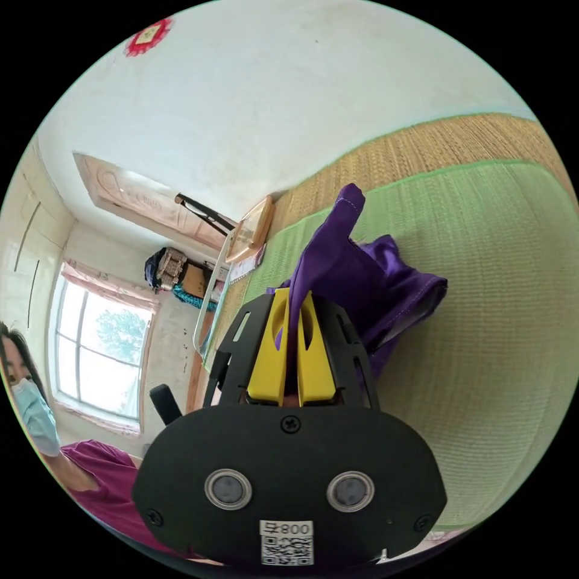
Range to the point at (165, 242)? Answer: 169.8 cm
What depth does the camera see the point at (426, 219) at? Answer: 25.5 cm
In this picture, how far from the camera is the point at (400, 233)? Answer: 29.5 cm
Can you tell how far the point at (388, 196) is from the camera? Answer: 33.4 cm
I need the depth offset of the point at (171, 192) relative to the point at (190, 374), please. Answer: -160.0 cm
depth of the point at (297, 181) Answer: 70.6 cm
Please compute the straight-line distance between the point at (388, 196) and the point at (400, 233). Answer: 12.0 cm
